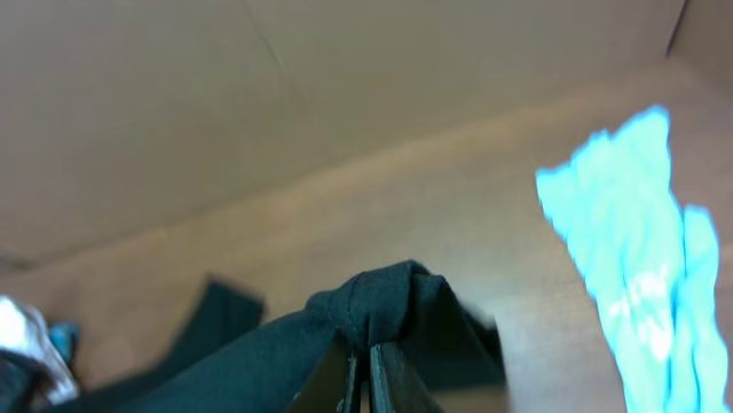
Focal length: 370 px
extra camera distance the point at column 540, row 86 compared to the point at column 459, row 278 - 13 centimetres
measured depth of the point at column 238, row 205 - 82 centimetres
the point at column 686, row 153 depth value - 57 centimetres
